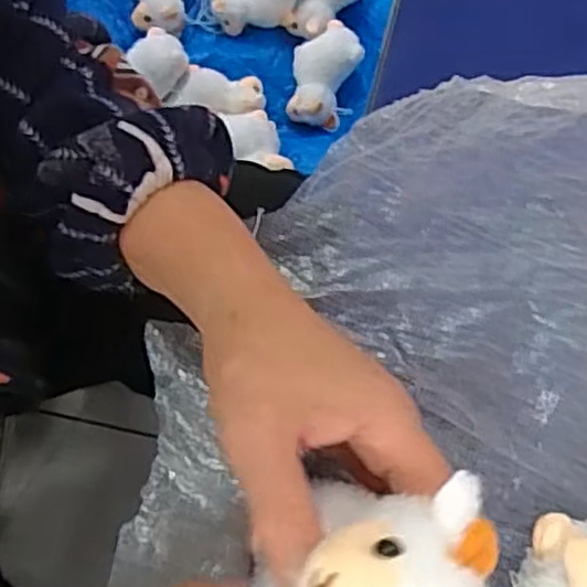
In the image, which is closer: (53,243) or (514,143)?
(53,243)

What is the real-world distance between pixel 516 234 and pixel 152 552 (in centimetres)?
21.1

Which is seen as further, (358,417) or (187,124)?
(187,124)

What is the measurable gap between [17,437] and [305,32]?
0.56 meters

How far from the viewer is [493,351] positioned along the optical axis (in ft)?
1.13

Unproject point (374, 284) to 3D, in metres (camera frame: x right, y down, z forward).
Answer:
(0.037, -0.006, 0.349)

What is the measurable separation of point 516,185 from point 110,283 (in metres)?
0.19

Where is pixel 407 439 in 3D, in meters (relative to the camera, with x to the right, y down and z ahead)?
(0.039, 0.048, 0.267)

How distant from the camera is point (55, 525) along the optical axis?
829mm

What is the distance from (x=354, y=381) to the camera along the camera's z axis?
26.9 centimetres

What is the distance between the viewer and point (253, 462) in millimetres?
254

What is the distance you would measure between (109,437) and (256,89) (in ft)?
1.38

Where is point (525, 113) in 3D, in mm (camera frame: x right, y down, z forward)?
(103, -81, 328)

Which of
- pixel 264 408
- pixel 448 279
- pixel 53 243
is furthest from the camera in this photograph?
pixel 448 279

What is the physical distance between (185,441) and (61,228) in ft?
0.34

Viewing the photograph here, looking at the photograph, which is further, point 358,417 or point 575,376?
point 575,376

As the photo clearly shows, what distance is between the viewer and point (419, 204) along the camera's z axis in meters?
0.35

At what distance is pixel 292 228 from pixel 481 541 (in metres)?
0.16

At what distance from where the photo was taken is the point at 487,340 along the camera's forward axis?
0.34 metres

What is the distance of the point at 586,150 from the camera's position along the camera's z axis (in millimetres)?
357

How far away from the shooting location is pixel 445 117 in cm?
31.7

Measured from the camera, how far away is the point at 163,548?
327 millimetres

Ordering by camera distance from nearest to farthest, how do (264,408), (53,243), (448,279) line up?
(264,408) → (53,243) → (448,279)
